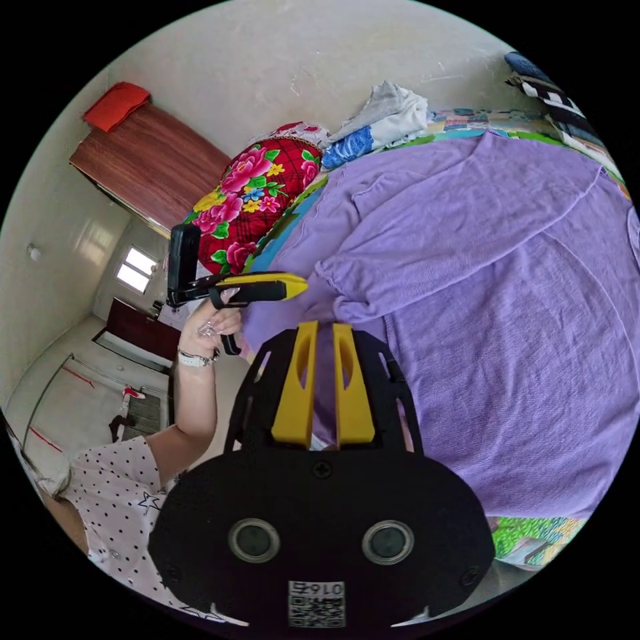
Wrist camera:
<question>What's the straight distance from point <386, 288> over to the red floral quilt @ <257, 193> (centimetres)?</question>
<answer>approx 84.2 centimetres</answer>
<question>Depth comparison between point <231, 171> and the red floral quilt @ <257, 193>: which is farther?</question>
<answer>The more distant is point <231, 171>.</answer>
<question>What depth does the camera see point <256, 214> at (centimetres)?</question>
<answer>I'd estimate 69.2 centimetres.</answer>
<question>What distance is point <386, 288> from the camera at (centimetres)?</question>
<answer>I'd say 21.8 centimetres.</answer>
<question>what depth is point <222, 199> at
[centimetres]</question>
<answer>I'd say 78.7 centimetres.</answer>
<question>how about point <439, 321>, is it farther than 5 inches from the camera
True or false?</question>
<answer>True.</answer>
